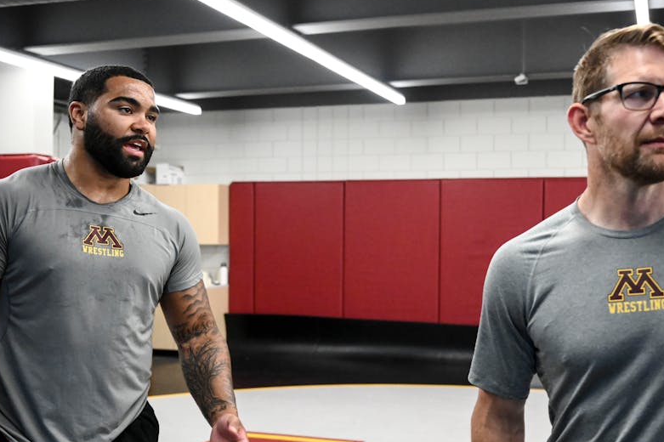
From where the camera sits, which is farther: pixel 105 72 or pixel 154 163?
pixel 154 163

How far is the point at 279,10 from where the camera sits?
6.46 meters

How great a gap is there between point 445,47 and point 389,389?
12.1 ft

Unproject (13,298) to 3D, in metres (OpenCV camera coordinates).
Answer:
(-0.75, 0.19, 1.91)

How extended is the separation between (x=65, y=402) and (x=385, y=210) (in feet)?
26.1

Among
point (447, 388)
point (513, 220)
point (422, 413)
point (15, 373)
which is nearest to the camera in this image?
point (15, 373)

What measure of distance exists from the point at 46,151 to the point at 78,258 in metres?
6.47

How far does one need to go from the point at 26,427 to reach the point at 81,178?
0.63 meters

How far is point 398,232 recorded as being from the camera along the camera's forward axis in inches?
379

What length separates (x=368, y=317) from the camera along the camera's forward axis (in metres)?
9.73

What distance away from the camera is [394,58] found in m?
8.64

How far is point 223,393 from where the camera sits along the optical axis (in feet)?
7.04

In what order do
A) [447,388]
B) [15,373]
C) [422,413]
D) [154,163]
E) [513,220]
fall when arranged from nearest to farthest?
[15,373], [422,413], [447,388], [513,220], [154,163]

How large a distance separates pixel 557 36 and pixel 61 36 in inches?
187

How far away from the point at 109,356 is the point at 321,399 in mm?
5009

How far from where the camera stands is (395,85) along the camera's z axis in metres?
9.04

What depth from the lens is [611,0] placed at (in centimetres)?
549

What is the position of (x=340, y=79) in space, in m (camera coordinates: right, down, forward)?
(0.11, -1.61, 9.03)

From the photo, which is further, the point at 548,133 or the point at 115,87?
the point at 548,133

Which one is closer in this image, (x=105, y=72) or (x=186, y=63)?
(x=105, y=72)

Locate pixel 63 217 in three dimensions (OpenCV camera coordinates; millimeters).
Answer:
(-653, -6, 1966)

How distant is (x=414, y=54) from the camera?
28.1 feet

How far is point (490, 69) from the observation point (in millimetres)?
8349
